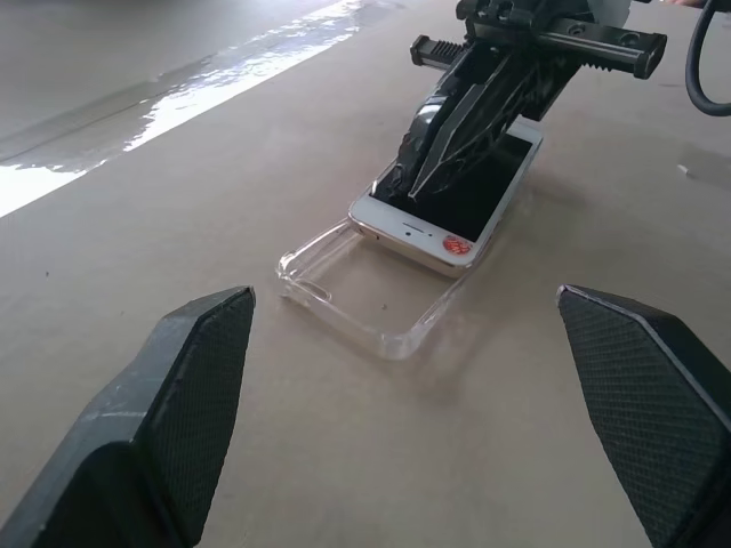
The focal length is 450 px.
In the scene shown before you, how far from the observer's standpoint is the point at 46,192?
193 millimetres

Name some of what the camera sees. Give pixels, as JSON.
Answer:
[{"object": "clear plastic phone case", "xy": [372, 285]}]

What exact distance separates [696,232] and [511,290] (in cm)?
10.7

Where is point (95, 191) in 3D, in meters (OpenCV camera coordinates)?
(-0.118, -0.037, 0.196)

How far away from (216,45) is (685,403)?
34.3 centimetres

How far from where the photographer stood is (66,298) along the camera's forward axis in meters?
0.15

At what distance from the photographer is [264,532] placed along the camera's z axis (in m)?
0.11

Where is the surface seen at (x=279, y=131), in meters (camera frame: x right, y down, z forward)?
(-0.046, -0.077, 0.242)

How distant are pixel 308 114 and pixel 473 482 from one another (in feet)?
0.69

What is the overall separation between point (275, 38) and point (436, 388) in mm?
298

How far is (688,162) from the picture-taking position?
0.26 metres

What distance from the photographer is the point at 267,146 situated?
0.759 feet

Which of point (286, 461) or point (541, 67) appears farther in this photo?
point (541, 67)

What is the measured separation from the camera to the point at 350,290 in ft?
0.56

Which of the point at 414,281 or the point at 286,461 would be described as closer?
the point at 286,461

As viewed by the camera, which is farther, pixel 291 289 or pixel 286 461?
pixel 291 289

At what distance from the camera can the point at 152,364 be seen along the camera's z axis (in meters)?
0.07

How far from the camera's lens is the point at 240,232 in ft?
0.61
